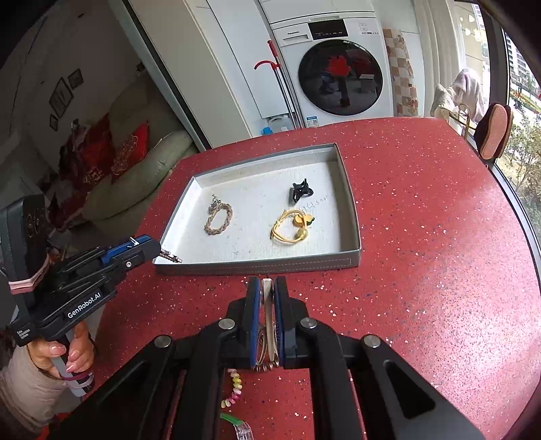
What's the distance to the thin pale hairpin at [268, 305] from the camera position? 11.5 centimeters
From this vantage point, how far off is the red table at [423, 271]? 18.2 centimeters
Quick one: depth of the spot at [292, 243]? 26.4 centimeters
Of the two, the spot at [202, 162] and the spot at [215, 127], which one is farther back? the spot at [215, 127]
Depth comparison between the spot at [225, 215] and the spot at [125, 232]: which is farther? the spot at [125, 232]
